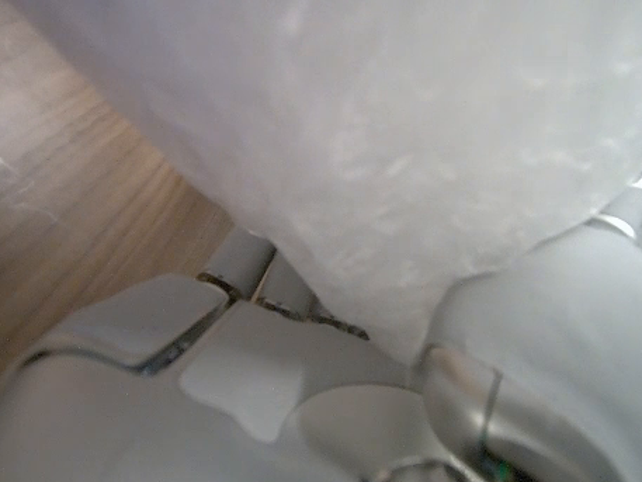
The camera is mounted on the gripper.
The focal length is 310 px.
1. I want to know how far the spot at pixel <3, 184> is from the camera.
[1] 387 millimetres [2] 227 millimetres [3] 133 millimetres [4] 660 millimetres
3
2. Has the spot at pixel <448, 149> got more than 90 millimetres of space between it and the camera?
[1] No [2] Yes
1
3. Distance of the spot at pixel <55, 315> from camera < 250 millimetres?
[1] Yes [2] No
1
